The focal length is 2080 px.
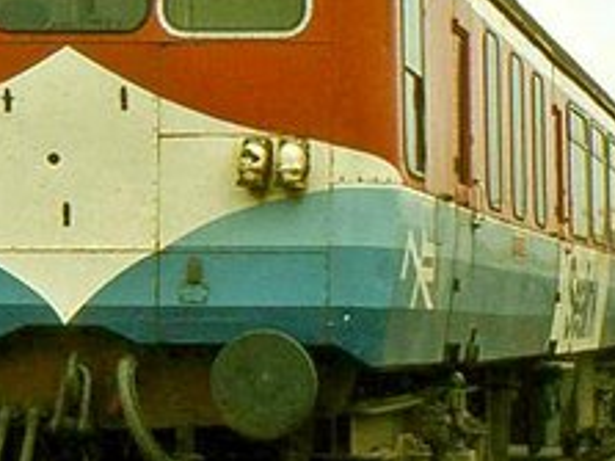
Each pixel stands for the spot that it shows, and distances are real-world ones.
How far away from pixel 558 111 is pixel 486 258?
3.80 metres

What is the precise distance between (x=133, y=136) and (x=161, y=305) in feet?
2.15

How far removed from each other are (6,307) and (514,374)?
576 cm

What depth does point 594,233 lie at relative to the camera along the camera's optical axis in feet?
52.0

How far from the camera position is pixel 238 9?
817cm

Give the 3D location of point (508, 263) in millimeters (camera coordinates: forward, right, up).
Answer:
(11410, 1110, -183)

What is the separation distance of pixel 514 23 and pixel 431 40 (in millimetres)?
3129

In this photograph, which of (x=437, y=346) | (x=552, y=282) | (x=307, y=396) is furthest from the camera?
(x=552, y=282)

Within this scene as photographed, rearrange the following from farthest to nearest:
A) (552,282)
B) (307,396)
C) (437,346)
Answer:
(552,282) → (437,346) → (307,396)

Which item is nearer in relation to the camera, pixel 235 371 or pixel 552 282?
pixel 235 371

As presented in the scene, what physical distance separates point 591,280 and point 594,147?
4.62 feet

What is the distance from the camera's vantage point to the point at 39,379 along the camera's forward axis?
8.21 meters

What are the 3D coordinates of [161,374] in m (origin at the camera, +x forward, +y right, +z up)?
(8.21, -0.57, -0.56)

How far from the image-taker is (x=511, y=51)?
1203cm

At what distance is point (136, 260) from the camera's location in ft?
26.2

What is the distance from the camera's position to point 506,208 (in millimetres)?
11423

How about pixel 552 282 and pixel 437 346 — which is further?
pixel 552 282

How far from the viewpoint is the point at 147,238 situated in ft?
26.2

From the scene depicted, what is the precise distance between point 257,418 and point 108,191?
1053 mm

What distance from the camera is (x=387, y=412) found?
29.6 ft

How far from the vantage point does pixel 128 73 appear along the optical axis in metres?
8.10

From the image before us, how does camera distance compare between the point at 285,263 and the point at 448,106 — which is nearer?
the point at 285,263

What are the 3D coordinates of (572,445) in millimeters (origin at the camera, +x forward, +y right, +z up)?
(16999, 2177, -1770)
